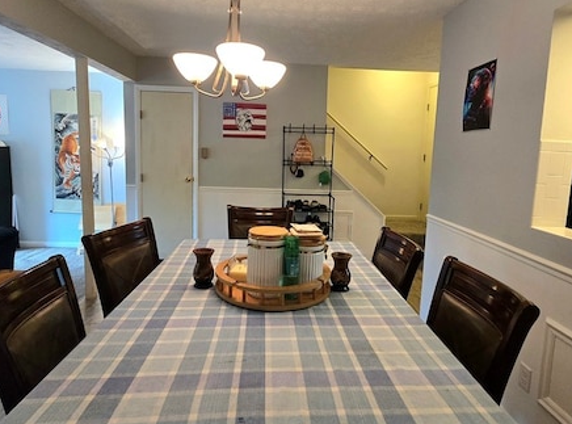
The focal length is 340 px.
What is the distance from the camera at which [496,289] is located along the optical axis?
42.8 inches

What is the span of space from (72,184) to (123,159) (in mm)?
769

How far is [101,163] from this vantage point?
4278 millimetres

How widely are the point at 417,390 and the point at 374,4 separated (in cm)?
227

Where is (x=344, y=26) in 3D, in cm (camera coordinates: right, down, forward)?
(45, -148, 260)

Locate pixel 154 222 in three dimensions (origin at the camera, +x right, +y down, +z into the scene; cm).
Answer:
(-159, 11, 396)

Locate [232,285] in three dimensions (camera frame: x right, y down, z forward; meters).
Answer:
(-0.20, 0.27, 1.25)

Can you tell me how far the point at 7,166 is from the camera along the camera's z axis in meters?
4.06

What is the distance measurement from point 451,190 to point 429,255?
0.57m

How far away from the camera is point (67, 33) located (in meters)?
2.27

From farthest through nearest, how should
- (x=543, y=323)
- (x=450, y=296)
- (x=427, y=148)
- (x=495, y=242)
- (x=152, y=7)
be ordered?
(x=427, y=148), (x=152, y=7), (x=495, y=242), (x=543, y=323), (x=450, y=296)

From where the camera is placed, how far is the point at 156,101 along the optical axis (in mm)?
3746

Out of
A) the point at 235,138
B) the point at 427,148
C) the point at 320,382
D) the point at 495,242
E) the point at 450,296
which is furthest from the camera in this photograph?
the point at 427,148

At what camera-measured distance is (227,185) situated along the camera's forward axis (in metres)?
3.98

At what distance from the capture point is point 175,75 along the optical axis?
12.1 ft

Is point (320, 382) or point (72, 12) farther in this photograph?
point (72, 12)

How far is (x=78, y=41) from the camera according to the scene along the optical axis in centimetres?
241

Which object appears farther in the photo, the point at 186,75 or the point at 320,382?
the point at 186,75

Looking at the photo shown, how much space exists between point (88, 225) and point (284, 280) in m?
2.29

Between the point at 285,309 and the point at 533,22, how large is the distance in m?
1.76

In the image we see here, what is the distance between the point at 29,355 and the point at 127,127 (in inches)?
133

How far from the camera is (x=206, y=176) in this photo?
396cm

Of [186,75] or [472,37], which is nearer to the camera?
[186,75]
